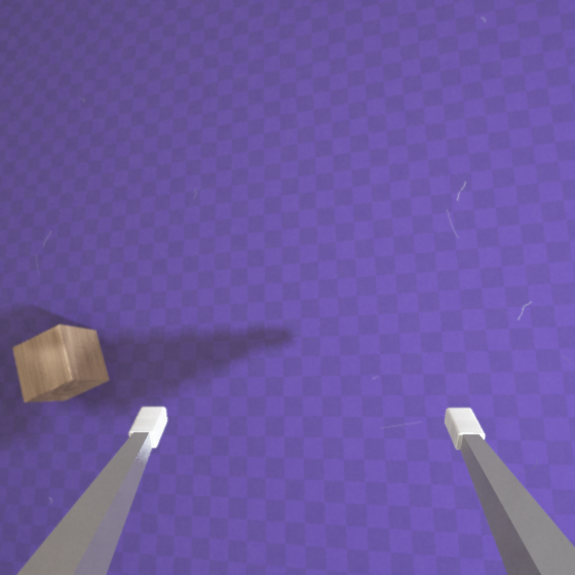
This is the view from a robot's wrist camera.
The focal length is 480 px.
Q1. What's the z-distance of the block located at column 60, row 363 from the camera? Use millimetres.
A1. 278

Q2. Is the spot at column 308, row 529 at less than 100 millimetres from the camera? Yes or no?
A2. No

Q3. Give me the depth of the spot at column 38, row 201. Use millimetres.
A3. 352

